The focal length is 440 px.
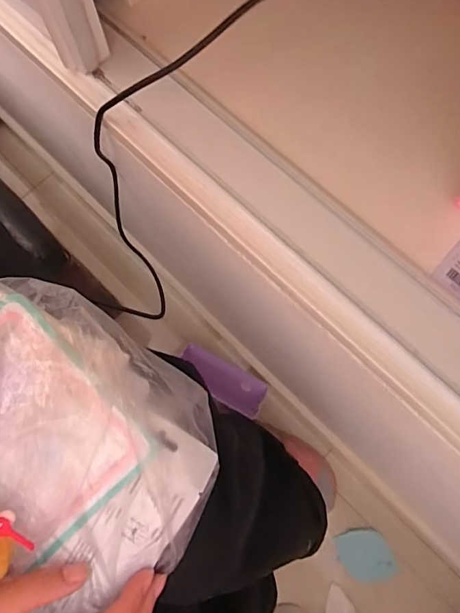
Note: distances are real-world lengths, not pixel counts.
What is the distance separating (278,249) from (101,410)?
0.17 m

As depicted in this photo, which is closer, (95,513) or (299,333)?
(95,513)

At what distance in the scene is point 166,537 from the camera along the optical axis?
32.1 cm

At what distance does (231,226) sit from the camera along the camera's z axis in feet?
1.05

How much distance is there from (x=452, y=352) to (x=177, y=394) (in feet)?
0.64

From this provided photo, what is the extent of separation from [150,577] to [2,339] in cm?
19.2

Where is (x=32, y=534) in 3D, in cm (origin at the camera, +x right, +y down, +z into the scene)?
(-13.3, 14.9, 30.2)

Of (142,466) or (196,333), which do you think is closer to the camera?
(142,466)

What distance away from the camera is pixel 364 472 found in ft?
2.52

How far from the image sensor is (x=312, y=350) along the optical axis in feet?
2.54

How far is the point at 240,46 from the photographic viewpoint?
13.25 inches

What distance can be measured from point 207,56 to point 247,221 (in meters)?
0.14

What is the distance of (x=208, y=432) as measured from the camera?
1.130 feet

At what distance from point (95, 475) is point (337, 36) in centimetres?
37.8

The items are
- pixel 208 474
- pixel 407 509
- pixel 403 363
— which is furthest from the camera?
pixel 407 509

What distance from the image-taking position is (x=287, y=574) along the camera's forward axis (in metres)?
0.81

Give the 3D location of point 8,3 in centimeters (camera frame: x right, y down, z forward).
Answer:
(-17.7, -24.3, 32.1)

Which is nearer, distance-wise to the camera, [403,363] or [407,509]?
[403,363]

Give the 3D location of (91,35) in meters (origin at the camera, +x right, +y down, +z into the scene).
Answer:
(-0.105, -0.205, 0.308)

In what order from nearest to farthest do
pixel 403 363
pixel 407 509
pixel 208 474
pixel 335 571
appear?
pixel 403 363
pixel 208 474
pixel 407 509
pixel 335 571

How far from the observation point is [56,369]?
29.5 cm

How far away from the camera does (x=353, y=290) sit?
0.30 meters

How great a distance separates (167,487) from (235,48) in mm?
339
